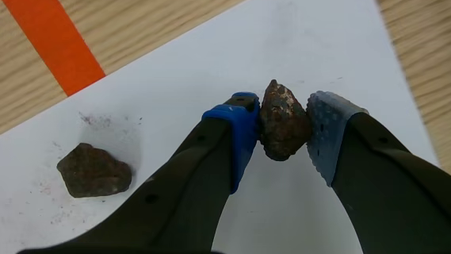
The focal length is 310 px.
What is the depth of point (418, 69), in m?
0.140
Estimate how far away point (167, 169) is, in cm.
8.9
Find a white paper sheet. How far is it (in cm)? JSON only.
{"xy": [312, 34], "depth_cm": 13.4}
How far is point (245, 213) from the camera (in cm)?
15.3
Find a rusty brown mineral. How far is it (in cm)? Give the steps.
Position in the image: (286, 128)
Opposite edges: (261, 120), (308, 119)
Size in the image = √((308 - 261)² + (120 - 119)²) = 47 px
Actual size ≈ 2.1 cm
Distance = focal length · actual size / size in the image = 310 · 2.1 / 47 = 13.9 cm
